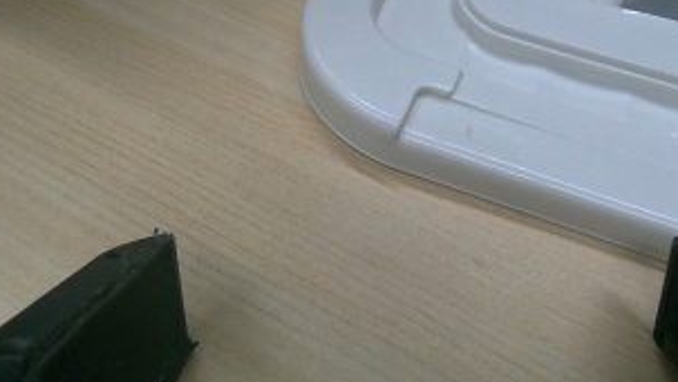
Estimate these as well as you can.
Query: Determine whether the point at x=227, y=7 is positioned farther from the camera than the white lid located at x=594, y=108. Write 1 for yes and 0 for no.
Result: 1
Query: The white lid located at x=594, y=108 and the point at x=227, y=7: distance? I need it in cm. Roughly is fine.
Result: 10
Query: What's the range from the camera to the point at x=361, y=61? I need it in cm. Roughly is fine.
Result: 11
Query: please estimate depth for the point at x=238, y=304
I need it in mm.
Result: 100
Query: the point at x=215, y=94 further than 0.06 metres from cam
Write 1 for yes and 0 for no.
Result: 1
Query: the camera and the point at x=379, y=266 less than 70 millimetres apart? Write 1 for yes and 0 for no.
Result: 0
